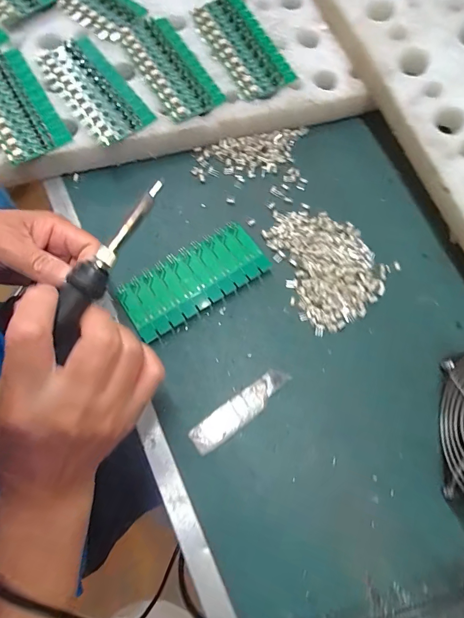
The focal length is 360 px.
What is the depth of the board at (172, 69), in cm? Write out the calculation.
Endpoints: (147, 17), (204, 115)
True span: about 12.0 cm
Apparent span = sqrt((204 - 147)^2 + (115 - 17)^2) = 113 px
Distance from the camera = focal length * true span / apparent span = 360 * 12.0 / 113 = 38.2 cm
